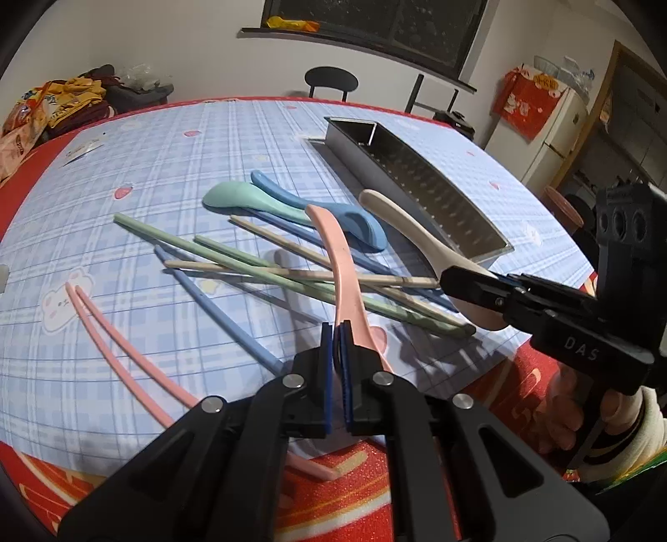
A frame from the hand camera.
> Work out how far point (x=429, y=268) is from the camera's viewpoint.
~22.3 centimetres
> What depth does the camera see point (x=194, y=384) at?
~12.1 centimetres
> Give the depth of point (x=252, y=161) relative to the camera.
~27.8 centimetres
